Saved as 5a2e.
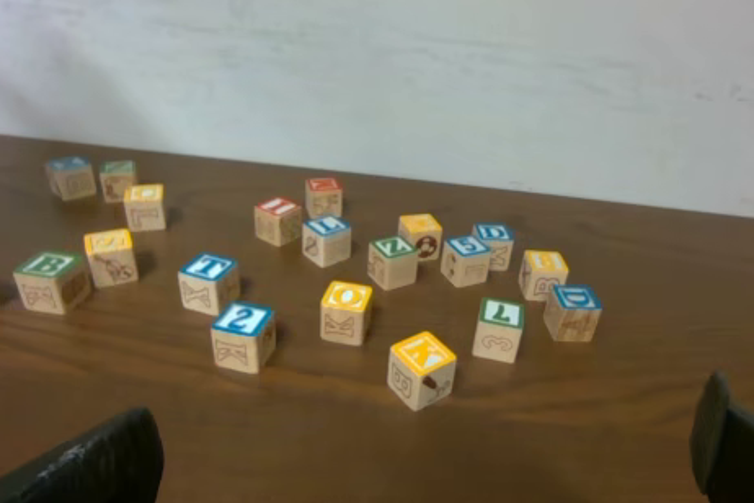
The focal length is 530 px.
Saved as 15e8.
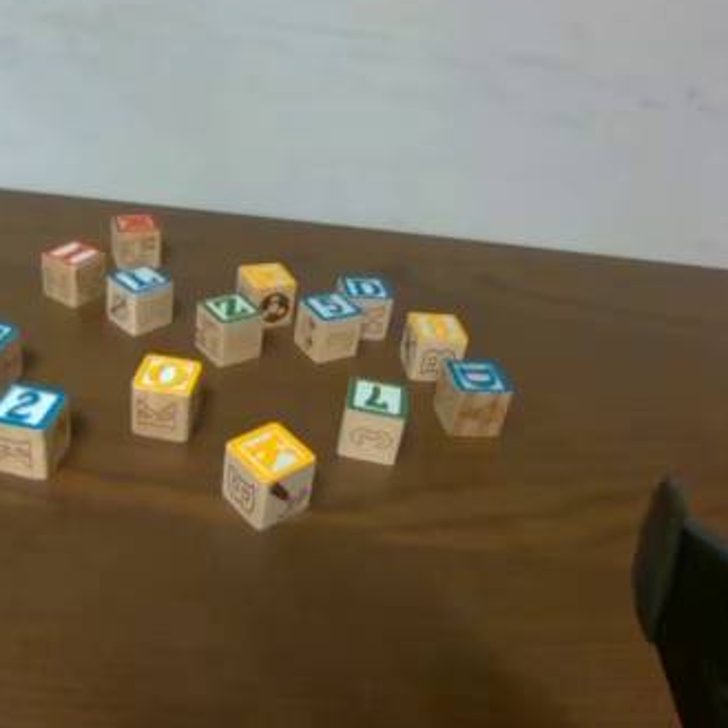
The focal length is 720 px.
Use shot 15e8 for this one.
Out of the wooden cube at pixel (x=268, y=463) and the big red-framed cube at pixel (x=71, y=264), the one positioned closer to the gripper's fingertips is the wooden cube.
